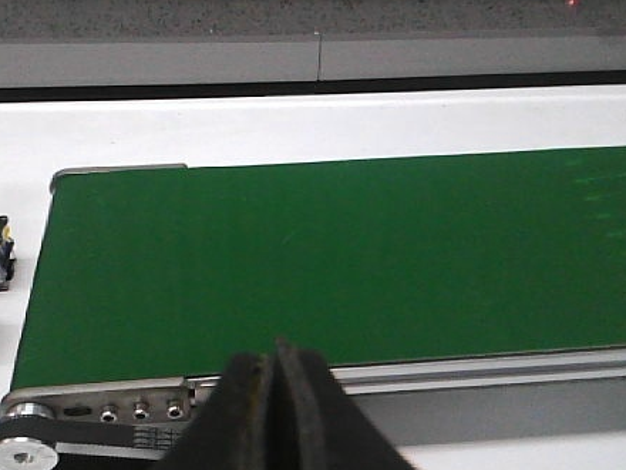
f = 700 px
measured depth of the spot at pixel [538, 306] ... 345 millimetres.
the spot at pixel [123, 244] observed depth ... 364 millimetres.
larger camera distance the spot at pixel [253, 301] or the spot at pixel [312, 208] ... The spot at pixel [312, 208].
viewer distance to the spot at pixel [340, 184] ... 407 millimetres.
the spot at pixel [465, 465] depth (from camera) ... 359 millimetres.
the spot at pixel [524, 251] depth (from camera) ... 373 millimetres.
